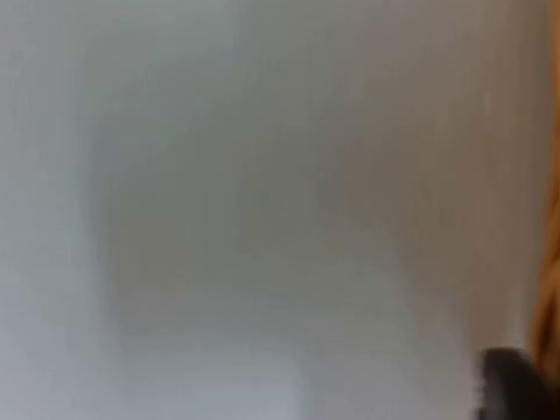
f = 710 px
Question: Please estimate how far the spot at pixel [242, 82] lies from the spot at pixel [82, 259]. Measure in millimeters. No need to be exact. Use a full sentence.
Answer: A string stretched from the spot at pixel [242, 82] to the spot at pixel [82, 259] would measure 38 mm.

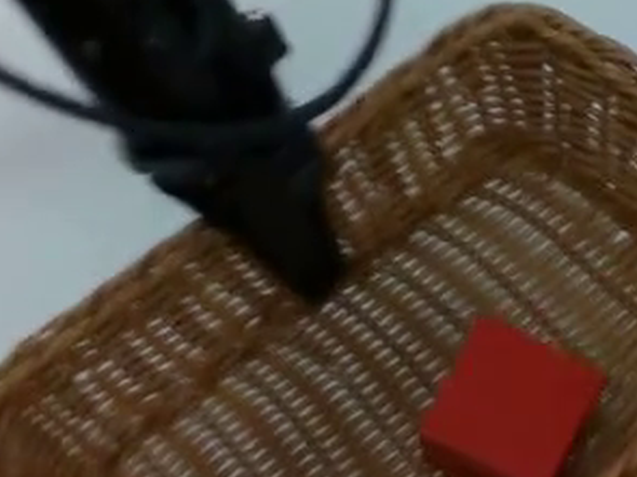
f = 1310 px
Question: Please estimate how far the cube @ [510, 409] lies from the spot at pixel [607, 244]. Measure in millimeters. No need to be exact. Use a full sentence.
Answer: A string stretched from the cube @ [510, 409] to the spot at pixel [607, 244] would measure 130 mm.

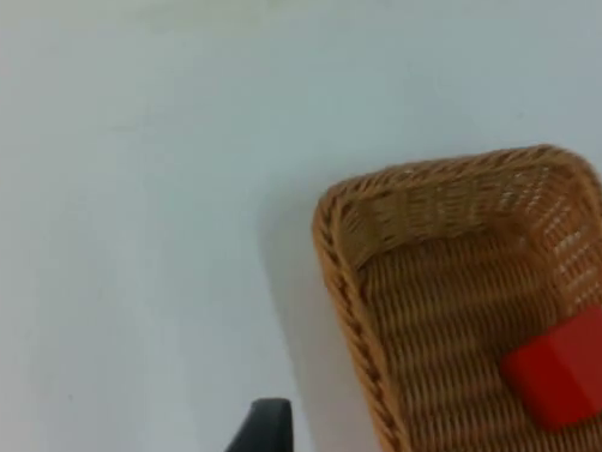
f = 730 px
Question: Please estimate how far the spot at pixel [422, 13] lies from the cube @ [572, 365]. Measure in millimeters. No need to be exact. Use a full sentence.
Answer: A string stretched from the spot at pixel [422, 13] to the cube @ [572, 365] would measure 339 mm.

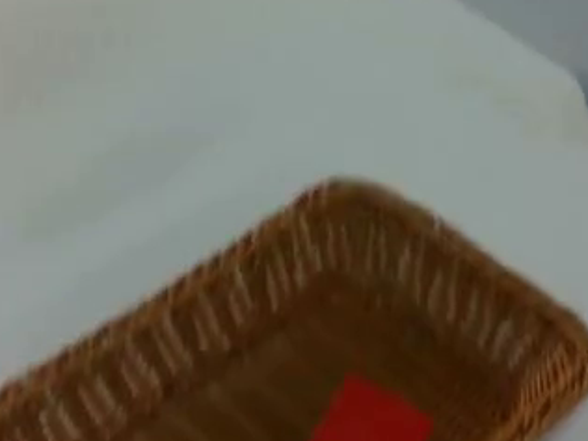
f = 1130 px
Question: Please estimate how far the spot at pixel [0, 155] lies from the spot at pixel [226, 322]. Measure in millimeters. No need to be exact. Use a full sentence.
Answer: A string stretched from the spot at pixel [0, 155] to the spot at pixel [226, 322] would measure 225 mm.

